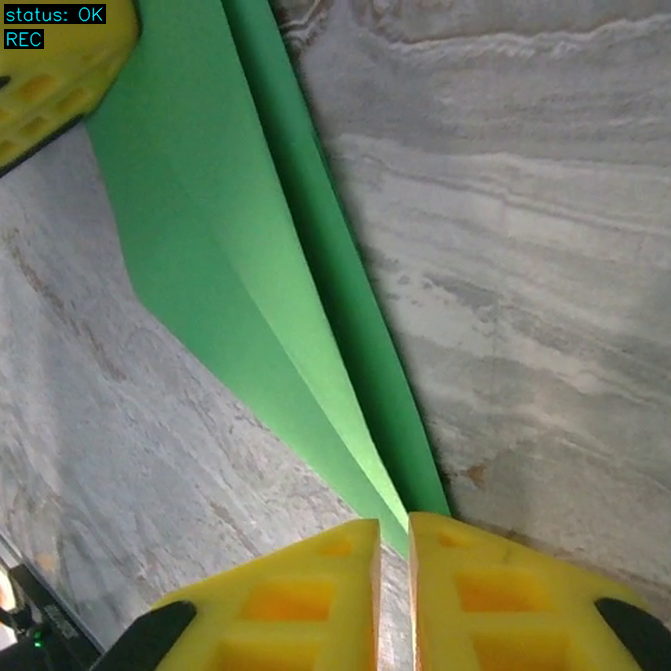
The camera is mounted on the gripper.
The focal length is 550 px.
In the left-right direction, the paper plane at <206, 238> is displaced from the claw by 4 cm to the left.
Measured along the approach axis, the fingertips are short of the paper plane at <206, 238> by 6 cm.
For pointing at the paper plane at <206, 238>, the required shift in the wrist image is up.
